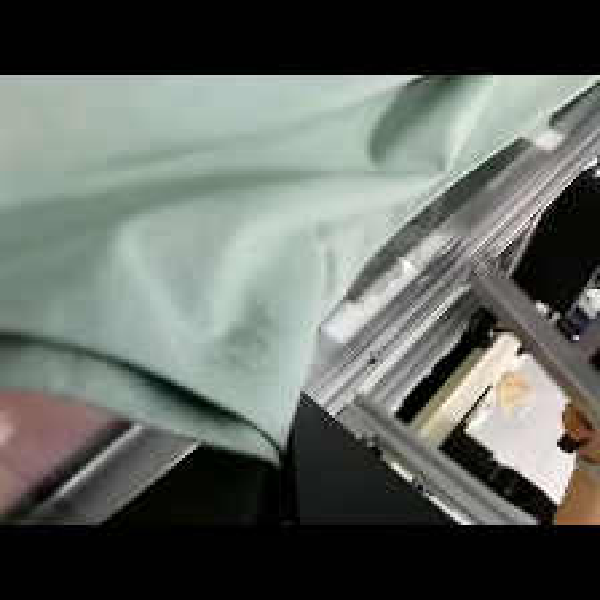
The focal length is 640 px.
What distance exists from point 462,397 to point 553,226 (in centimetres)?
28.9

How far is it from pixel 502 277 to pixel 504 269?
0.119 meters

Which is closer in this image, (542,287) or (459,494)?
(459,494)

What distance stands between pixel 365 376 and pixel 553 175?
0.291 metres

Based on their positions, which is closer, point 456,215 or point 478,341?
point 456,215

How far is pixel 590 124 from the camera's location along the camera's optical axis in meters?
0.637

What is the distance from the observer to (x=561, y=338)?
0.515 metres

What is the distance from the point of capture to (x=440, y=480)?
1.426 feet

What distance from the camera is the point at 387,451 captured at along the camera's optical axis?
46.0 cm

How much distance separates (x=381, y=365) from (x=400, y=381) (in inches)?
5.26

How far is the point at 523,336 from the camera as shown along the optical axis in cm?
51.4

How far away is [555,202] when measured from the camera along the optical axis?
63.4 cm

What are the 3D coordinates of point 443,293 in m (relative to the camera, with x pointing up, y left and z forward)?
(0.014, -0.136, 0.535)

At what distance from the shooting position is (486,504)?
421mm

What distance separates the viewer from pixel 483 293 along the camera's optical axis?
0.540 metres

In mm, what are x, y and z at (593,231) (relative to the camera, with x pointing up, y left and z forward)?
(76, -302, 618)

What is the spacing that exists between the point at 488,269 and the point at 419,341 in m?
0.104

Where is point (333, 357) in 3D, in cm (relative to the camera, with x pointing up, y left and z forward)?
(-3.2, -3.7, 43.9)

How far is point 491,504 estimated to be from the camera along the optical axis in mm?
420

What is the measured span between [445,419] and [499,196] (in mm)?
391

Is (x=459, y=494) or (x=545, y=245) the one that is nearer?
(x=459, y=494)
